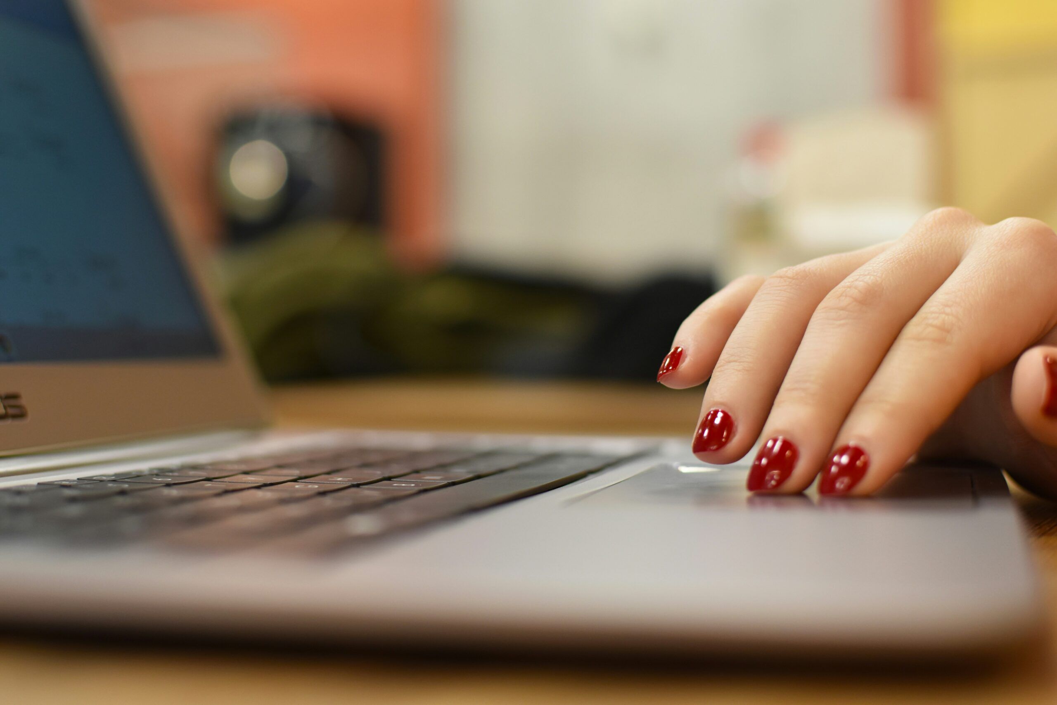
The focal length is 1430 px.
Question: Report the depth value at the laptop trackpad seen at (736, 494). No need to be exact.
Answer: ~270 mm.

